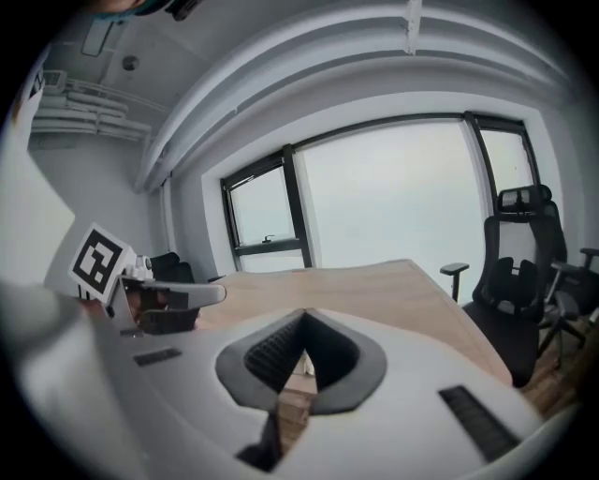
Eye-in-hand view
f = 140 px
Does the spot at pixel x=389, y=217 sit beyond the 2m mark from the camera? Yes or no? No
Does the spot at pixel x=245, y=261 sit beyond the 3.6m mark from the camera? Yes or no? No
Does the spot at pixel x=206, y=245 sit beyond the 3m mark from the camera? Yes or no? No
Does the spot at pixel x=397, y=130 sit beyond the 2m mark from the camera? Yes or no? No
Does the spot at pixel x=317, y=169 sit beyond the 0.67m mark from the camera? Yes or no? Yes
Does the spot at pixel x=246, y=269 sit beyond the 0.93m mark from the camera? Yes or no? Yes
I'd like the distance from the camera to the spot at pixel x=251, y=315. Use meters. Round it. 0.49m
